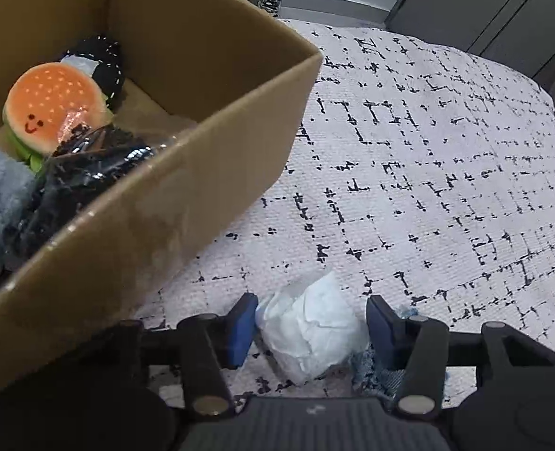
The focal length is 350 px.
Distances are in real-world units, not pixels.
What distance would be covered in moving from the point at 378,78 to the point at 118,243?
10.18 inches

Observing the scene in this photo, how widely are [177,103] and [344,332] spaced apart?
142 mm

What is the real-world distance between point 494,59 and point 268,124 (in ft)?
3.89

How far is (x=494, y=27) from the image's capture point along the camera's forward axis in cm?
86.6

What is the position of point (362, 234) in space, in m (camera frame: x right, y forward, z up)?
(0.047, 0.193, -0.005)

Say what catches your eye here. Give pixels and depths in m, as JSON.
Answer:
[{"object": "black shiny bag", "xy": [77, 178], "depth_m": 0.089}, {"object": "cardboard box", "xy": [204, 168], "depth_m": 0.094}, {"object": "hamburger plush", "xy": [53, 112], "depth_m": 0.131}, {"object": "crumpled white tissue wad", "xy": [313, 331], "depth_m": 0.136}]

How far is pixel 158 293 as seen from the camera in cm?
15.1

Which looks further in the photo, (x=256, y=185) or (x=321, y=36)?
(x=321, y=36)

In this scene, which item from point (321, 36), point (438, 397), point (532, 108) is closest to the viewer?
point (438, 397)

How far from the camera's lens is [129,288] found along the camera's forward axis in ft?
0.33

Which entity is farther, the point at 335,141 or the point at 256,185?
the point at 335,141

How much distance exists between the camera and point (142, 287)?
0.11 m

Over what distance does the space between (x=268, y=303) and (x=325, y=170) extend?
9.6 cm

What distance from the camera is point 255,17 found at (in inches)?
4.54

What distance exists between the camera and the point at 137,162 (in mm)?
93

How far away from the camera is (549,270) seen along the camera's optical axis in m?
0.22

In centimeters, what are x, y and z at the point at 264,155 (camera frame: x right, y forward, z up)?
(-0.5, 12.7, 2.6)

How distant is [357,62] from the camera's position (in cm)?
26.8
